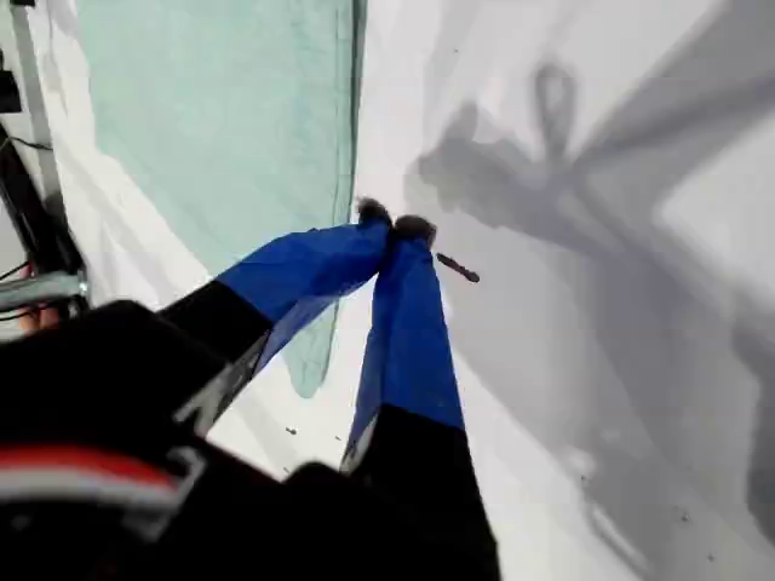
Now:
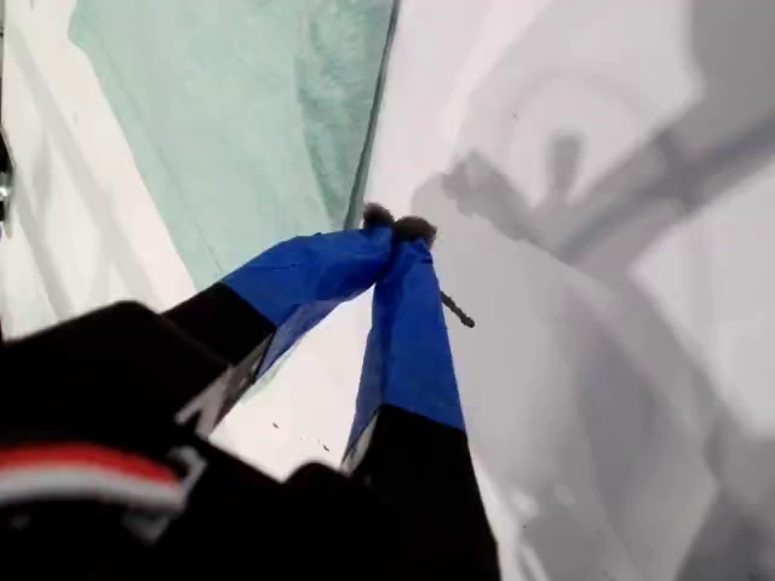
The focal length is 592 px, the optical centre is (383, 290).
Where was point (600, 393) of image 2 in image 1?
[613, 314]
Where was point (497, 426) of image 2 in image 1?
[527, 380]
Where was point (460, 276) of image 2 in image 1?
[454, 235]
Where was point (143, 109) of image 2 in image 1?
[165, 173]
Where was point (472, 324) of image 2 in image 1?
[477, 279]
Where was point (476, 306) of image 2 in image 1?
[475, 261]
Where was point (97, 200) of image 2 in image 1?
[151, 270]
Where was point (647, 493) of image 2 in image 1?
[689, 408]
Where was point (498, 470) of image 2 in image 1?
[540, 426]
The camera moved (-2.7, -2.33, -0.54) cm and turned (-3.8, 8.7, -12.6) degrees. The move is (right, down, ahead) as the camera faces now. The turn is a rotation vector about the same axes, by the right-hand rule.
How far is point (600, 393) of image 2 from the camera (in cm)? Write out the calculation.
In image 1: (613, 314)
Lens distortion: small
Without the rotation = (613, 314) rotated by (3.8, -8.7, 12.6) degrees = (509, 312)
Disparity in x = 509 - 600 = -91 px
Pixels from centre = 509 - 383 = 126 px
Depth = (focal length · move right - pixels from centre · move ahead) / disparity = (592 · (-2.7) - 126 · (-0.54)) / (-91) = (-1598.4 - (-68.04)) / (-91) = -1530.36 / (-91) = 16.8 cm
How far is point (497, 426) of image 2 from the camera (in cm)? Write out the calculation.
In image 1: (527, 380)
Lens distortion: small
Without the rotation = (527, 380) rotated by (3.8, -8.7, 12.6) degrees = (416, 357)
Disparity in x = 416 - 497 = -81 px
Pixels from centre = 416 - 383 = 33 px
Depth = (focal length · move right - pixels from centre · move ahead) / disparity = (592 · (-2.7) - 33 · (-0.54)) / (-81) = (-1598.4 - (-17.82)) / (-81) = -1580.58 / (-81) = 19.5 cm
